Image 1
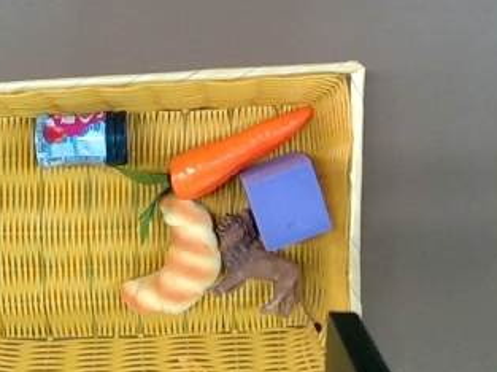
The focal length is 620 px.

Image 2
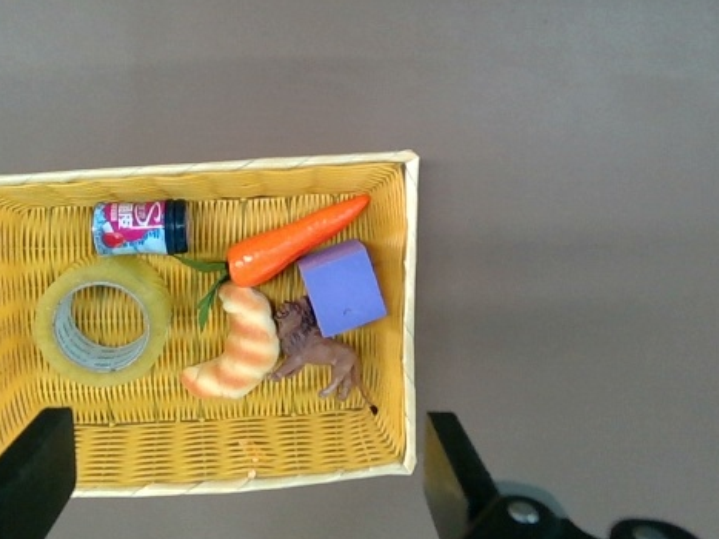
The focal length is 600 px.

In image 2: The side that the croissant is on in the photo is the left.
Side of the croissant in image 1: left.
